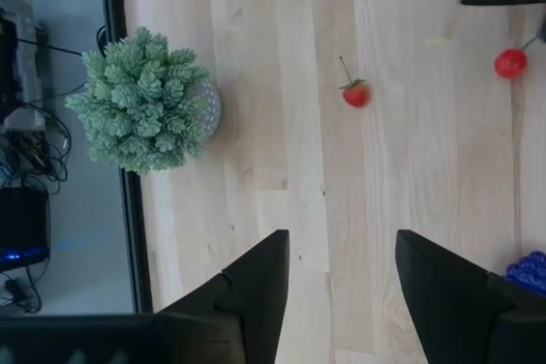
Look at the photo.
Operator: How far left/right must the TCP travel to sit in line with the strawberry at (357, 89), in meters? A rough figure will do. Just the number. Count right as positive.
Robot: 0.03
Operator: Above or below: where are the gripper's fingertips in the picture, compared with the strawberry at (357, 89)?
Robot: below
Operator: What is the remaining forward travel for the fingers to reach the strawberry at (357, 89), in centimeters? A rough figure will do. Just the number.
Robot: 26
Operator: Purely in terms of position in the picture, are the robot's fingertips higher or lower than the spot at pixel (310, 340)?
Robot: higher
